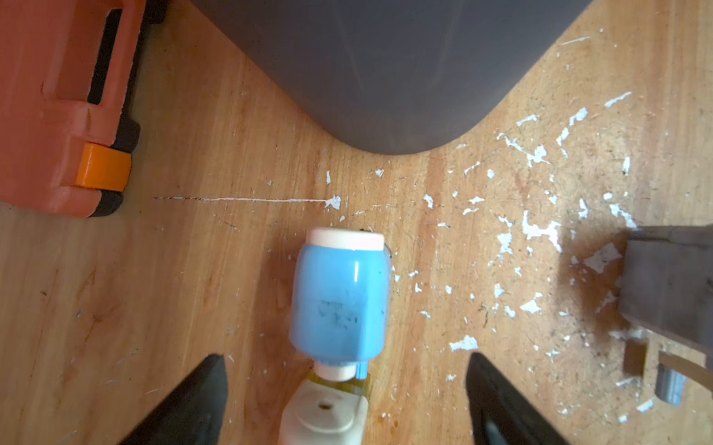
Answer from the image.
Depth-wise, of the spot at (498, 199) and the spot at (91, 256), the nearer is the spot at (498, 199).
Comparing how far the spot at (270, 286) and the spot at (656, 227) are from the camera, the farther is the spot at (270, 286).
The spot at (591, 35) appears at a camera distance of 9.0 in.
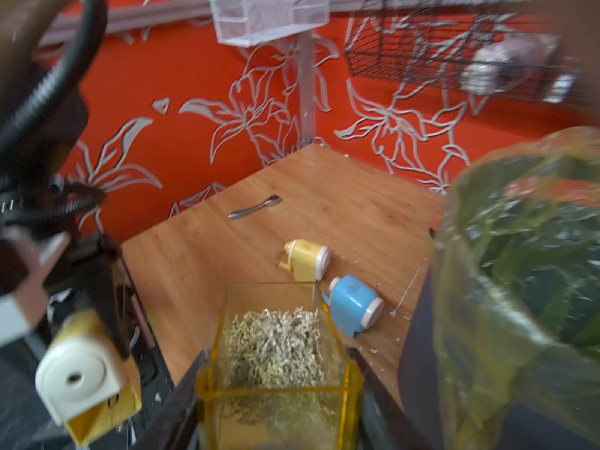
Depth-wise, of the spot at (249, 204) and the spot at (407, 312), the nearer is the spot at (407, 312).
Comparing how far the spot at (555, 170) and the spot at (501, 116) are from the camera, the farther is the spot at (501, 116).
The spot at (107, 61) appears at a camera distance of 18.9 in.
